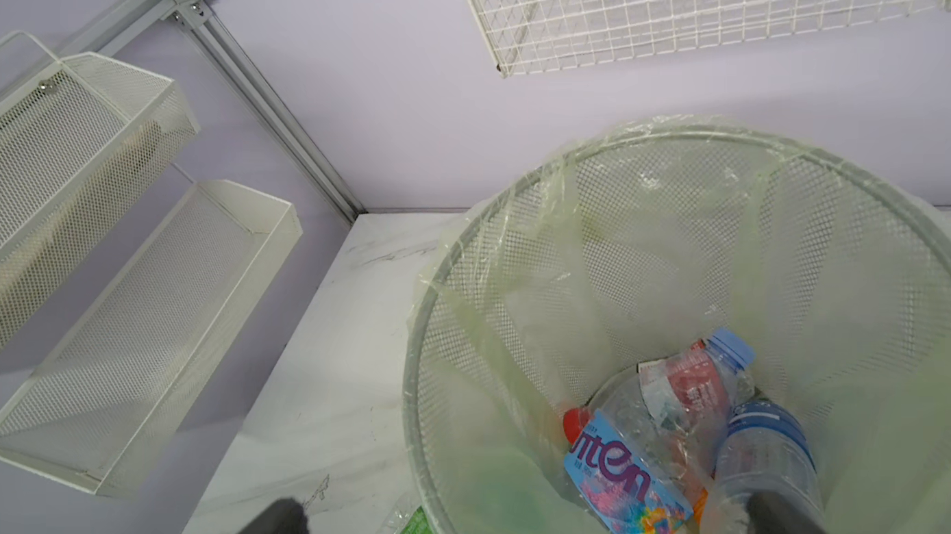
From the wrist camera's view, if the gripper slides left, is it moving away from or toward the blue cap at column 731, row 345?
Answer:
away from
If only the blue cap at column 731, row 345 can be moved, which way, right or left, should it go in the camera image to line up with the gripper?
Answer:
left
